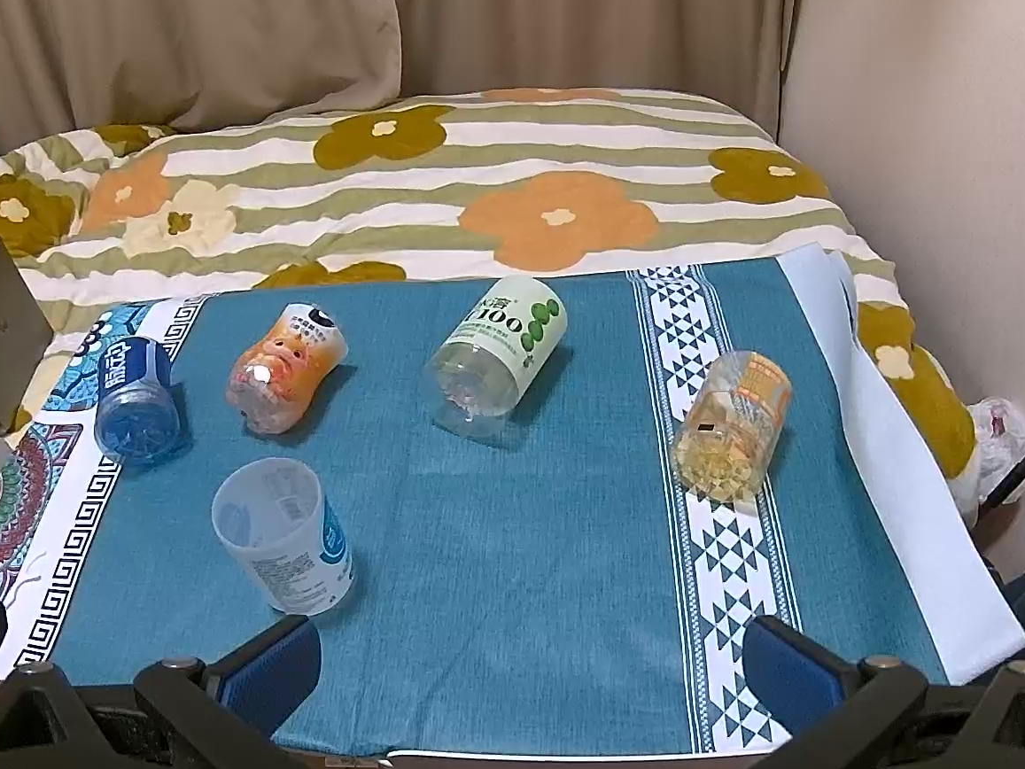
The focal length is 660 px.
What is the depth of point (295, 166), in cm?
113.7
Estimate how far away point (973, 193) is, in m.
0.782
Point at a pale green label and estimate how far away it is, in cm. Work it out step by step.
Location: (518, 322)
Edges: (478, 302), (550, 352)
Apparent span = √((550 − 478)² + (352 − 302)²) = 88 px
Physical span ≈ 6.0 cm
Distance from the camera = focal length × physical span ÷ apparent span = 660 × 6.0 ÷ 88 = 45.0 cm
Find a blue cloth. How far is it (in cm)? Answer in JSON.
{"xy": [539, 601], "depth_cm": 37.1}
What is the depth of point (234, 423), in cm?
46.8
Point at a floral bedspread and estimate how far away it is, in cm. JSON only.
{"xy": [539, 182], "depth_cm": 103.5}
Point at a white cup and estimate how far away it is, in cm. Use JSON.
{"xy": [306, 554], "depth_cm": 32.7}
